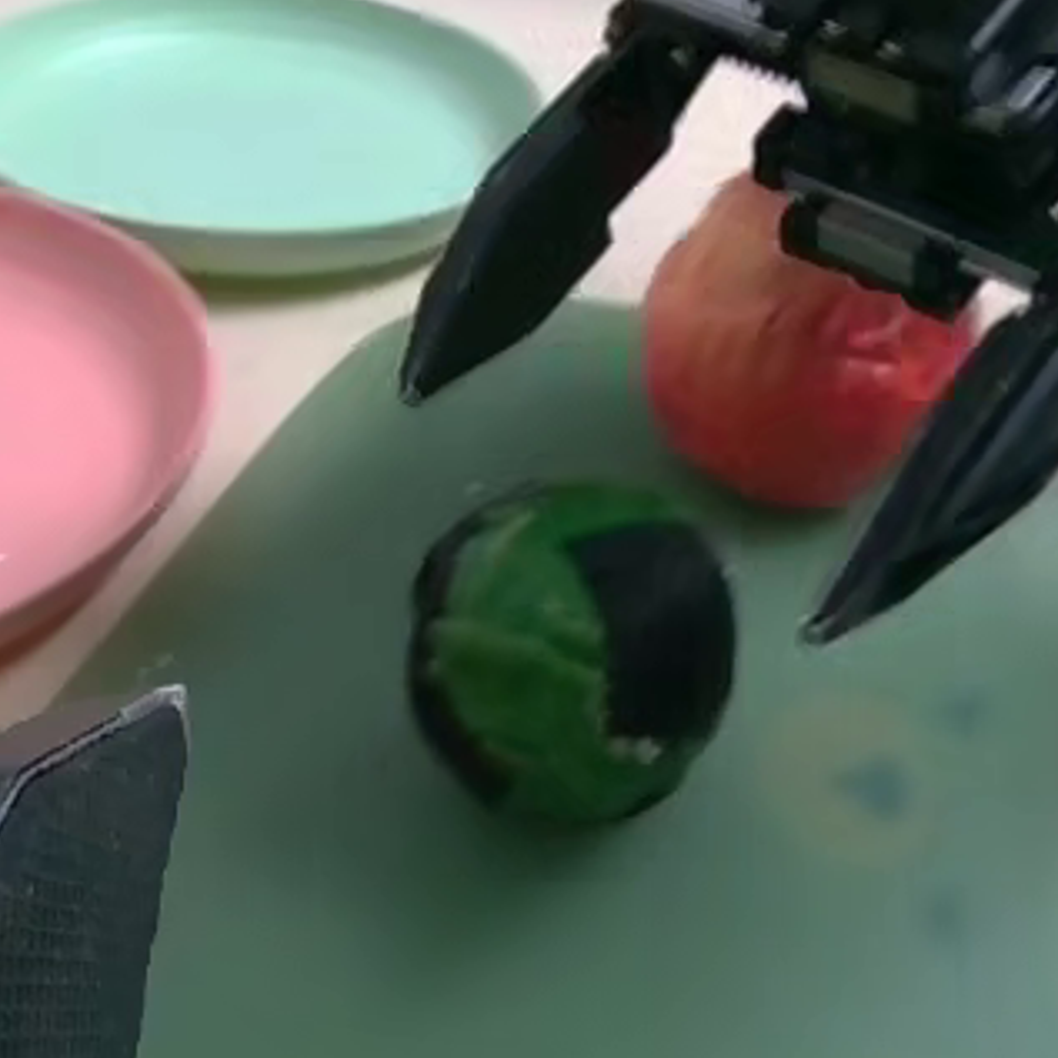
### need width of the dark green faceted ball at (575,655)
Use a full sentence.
A gripper closing on the dark green faceted ball at (575,655) needs an opening of about 5.6 centimetres.

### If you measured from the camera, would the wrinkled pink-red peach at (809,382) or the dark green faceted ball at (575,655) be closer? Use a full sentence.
For the wrinkled pink-red peach at (809,382) versus the dark green faceted ball at (575,655), closer to the camera is the dark green faceted ball.

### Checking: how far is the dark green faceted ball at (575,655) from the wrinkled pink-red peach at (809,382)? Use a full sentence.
The Euclidean distance from the dark green faceted ball at (575,655) to the wrinkled pink-red peach at (809,382) measures 10.6 centimetres.

